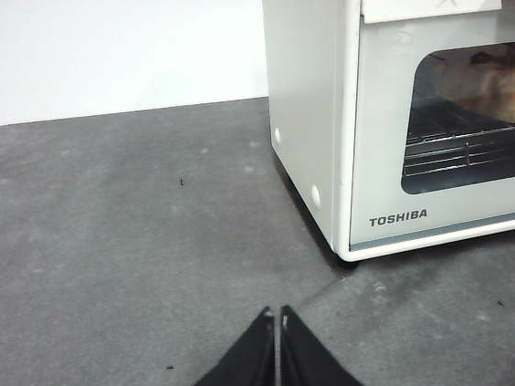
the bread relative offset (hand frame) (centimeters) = right by 15.5; up by 5.5; forward by 18.2
